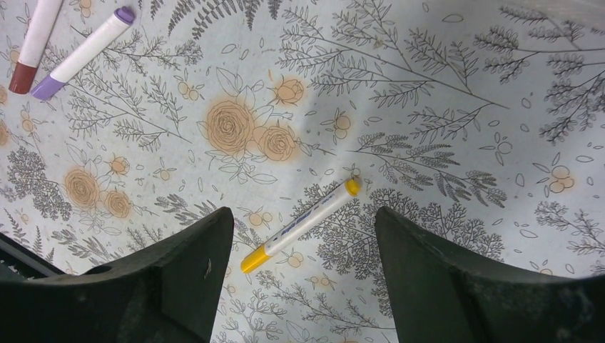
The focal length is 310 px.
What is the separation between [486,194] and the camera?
8.21 inches

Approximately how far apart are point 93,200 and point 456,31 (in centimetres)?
33.6

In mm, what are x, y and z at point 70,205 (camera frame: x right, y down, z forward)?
(-234, 30, 303)

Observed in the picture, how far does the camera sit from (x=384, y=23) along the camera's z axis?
0.648 ft

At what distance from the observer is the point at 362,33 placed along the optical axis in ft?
0.663

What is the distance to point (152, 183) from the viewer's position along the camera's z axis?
27.3 centimetres

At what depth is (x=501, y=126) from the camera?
19.6cm

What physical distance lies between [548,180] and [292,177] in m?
0.172

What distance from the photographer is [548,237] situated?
0.675ft

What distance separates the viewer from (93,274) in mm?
73

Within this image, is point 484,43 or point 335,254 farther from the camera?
point 335,254

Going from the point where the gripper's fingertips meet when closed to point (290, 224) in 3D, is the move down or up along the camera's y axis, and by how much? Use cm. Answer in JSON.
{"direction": "down", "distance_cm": 2.1}

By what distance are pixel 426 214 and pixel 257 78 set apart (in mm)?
158

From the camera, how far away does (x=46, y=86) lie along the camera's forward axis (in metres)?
0.262

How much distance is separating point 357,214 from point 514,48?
0.146 m

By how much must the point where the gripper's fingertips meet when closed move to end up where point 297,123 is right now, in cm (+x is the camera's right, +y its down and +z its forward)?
(-0.5, -5.6, 7.9)

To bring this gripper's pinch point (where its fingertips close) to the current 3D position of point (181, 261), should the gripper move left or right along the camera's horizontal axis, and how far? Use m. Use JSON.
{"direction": "left", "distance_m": 0.035}

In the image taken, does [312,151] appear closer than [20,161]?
Yes

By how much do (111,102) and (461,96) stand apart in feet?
0.901

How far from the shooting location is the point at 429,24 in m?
0.192

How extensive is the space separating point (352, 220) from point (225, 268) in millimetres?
125

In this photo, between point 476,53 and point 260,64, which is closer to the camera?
point 476,53

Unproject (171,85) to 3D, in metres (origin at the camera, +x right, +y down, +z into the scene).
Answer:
(-0.107, -0.071, 0.245)

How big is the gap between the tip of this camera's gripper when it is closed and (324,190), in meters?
0.088

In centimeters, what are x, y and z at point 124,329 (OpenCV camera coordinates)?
(-3.7, 3.1, 6.2)

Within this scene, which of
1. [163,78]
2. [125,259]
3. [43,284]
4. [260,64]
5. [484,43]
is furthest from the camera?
[163,78]

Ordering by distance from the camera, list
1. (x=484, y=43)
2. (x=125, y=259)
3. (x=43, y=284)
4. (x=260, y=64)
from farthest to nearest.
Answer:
(x=260, y=64)
(x=484, y=43)
(x=125, y=259)
(x=43, y=284)
